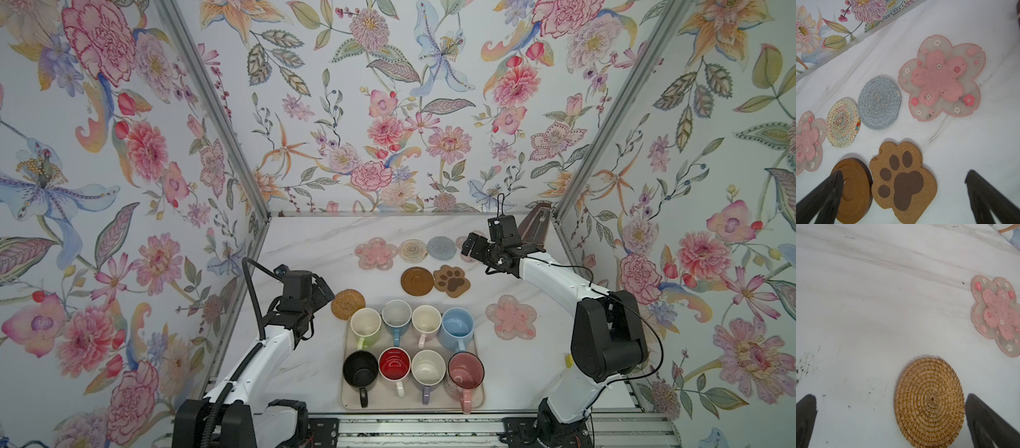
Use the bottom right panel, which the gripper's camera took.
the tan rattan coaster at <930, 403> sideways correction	right by 55 mm
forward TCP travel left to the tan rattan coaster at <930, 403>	74 mm
